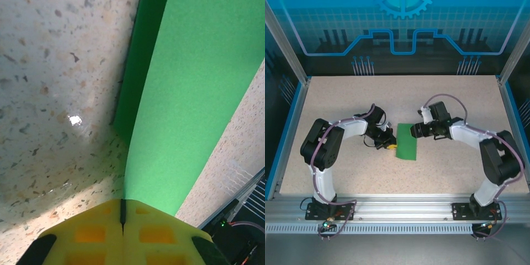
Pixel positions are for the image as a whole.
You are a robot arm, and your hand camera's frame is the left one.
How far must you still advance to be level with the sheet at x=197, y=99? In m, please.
Something like 0.047 m.
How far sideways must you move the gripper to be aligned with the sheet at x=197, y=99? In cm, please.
It comes to 4.1 cm to the right.
